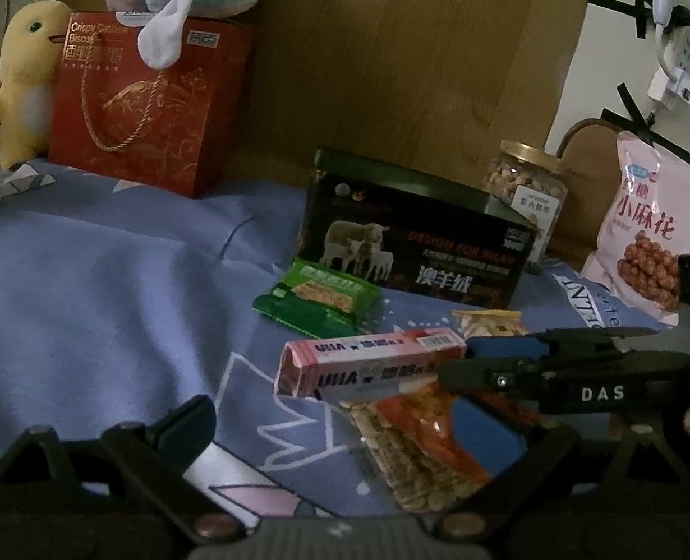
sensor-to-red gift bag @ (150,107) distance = 38.1 cm
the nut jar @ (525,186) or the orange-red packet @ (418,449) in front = the orange-red packet
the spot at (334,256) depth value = 34.0 cm
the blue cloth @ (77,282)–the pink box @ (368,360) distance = 20.4 cm
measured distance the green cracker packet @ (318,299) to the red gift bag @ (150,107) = 29.3 cm
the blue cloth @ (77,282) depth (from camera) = 24.6 cm
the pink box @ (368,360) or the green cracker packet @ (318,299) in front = the pink box
